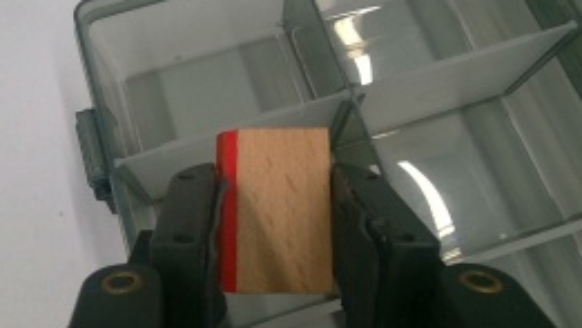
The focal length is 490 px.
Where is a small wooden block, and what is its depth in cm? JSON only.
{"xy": [275, 233], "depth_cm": 8.8}
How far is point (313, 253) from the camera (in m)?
0.089
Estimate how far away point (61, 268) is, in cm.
15.5
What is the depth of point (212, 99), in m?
0.169
